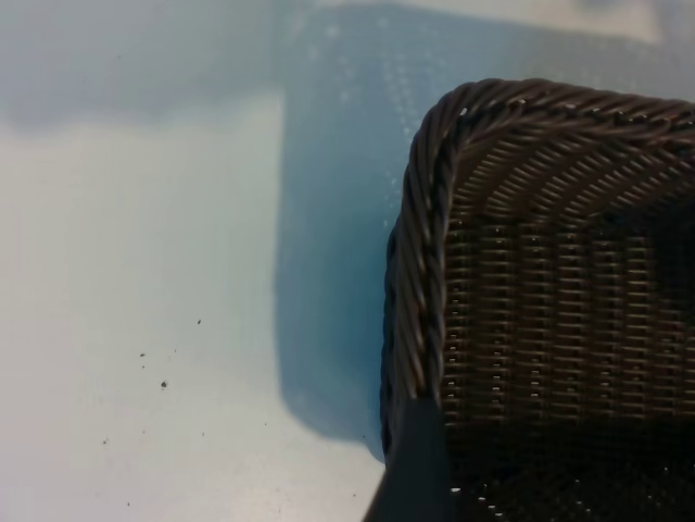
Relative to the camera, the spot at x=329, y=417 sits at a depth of 284 millimetres.
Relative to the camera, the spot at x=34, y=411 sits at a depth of 241 millimetres.
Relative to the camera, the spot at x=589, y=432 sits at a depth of 316 millimetres.
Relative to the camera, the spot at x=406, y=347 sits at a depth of 202 millimetres.
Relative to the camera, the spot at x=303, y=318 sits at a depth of 281 millimetres.
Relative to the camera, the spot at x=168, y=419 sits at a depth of 259 millimetres.
